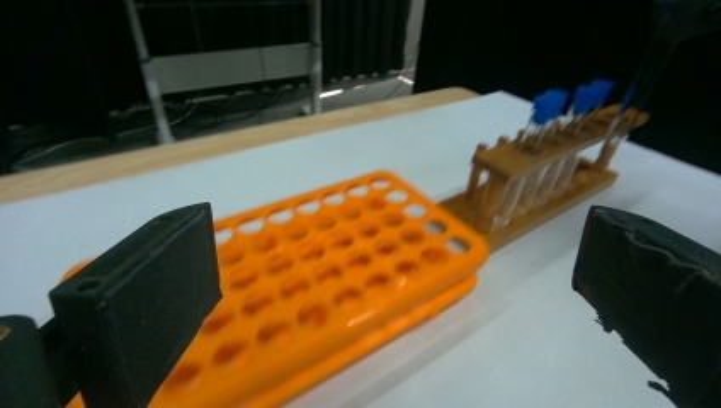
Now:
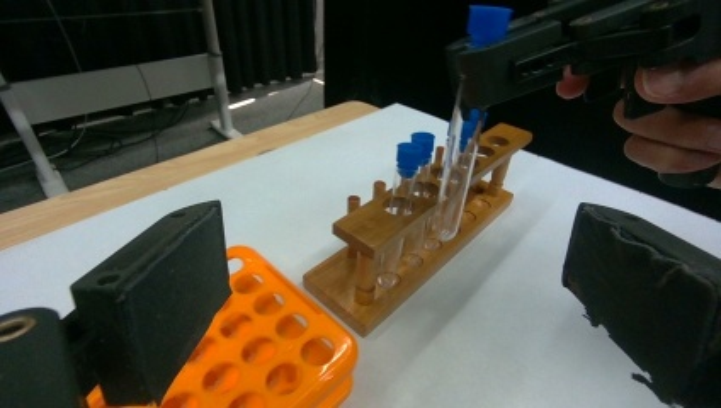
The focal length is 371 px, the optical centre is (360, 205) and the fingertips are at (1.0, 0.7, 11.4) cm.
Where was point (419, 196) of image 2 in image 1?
[544, 147]
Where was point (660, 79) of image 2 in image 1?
out of view
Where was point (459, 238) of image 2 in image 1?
[565, 200]
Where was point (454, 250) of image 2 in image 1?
[559, 210]
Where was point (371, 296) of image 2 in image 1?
[490, 226]
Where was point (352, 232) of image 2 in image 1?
[492, 159]
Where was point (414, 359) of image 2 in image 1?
[522, 282]
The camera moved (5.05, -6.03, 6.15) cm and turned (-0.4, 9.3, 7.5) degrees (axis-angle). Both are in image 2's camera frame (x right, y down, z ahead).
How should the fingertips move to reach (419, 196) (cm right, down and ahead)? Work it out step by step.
Same point in image 1: (544, 147)
Lens distortion: small
Without the rotation = (544, 147) rotated by (0.4, -9.3, -7.5) degrees = (466, 130)
Disparity in y = 130 − 196 = -66 px
Pixels from centre = 130 − 205 = -75 px
Depth = (focal length × move down − pixels from centre × move ahead) / disparity = (371 × (-6.03) − (-75) × 6.15) / (-66) = (-2237.13 − (-461.25)) / (-66) = -1775.88 / (-66) = 26.9 cm
Right of the camera = (x − centre x) × depth / focal length = (419 − 360) × 26.9 / 371 = 4.3 cm
Down from the camera = (y − centre y) × depth / focal length = (196 − 205) × 26.9 / 371 = -0.7 cm
Offset = (right, down, depth) − fingertips = (4.3, -0.7, 26.9) − (1.0, 0.7, 11.4) = (3.3, -1.4, 15.5) cm
Would the fingertips close on that exact spot? no
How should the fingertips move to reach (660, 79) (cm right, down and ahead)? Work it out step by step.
Same point in image 1: out of view, so can't triangulate
Estimated depth ≈ 14.0 cm
Right of the camera ≈ 11.5 cm
Down from the camera ≈ -4.8 cm
Offset = (right, down, depth) − fingertips = (11.5, -4.8, 14.0) − (1.0, 0.7, 11.4) = (10.5, -5.5, 2.6) cm
Would the fingertips close on that exact spot? no
